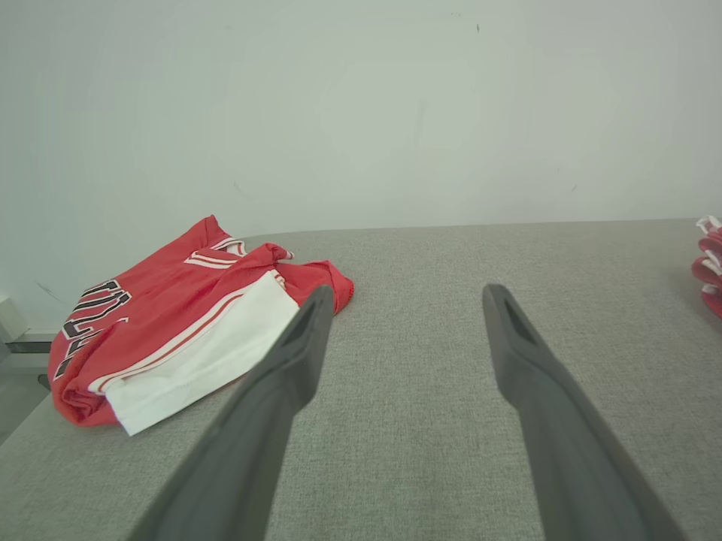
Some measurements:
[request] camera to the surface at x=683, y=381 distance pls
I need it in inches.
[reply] Looks like 8 in.
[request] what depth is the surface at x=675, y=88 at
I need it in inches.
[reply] Looks like 20 in.
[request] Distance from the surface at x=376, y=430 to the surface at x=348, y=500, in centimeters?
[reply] Roughly 4 cm in a straight line.
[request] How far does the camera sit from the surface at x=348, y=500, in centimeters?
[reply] That's 19 cm.
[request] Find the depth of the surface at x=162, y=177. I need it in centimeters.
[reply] Looks like 67 cm.
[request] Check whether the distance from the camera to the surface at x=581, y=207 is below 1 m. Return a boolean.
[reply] True
